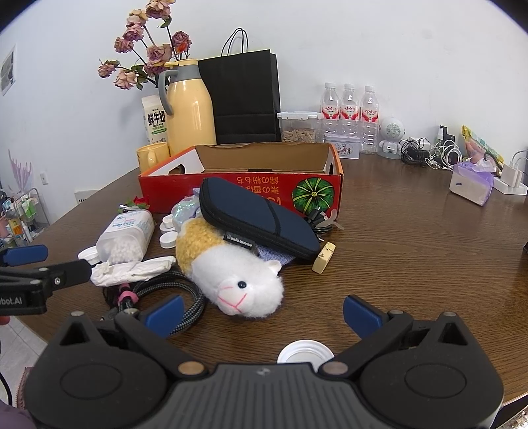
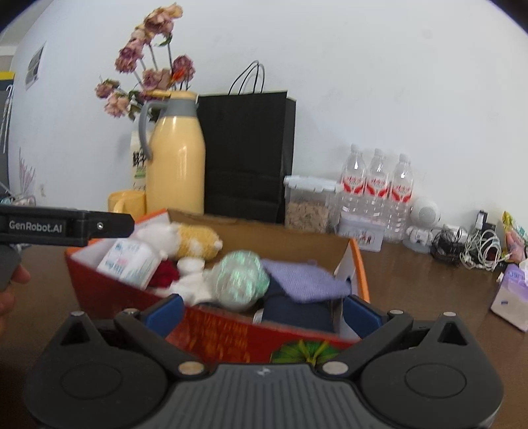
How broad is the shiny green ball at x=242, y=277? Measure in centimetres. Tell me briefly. I'd put it at 6.1 centimeters.
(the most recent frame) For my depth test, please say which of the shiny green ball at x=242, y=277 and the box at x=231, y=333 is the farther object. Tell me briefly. That would be the shiny green ball.
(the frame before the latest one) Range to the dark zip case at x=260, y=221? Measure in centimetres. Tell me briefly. 22.4 centimeters.
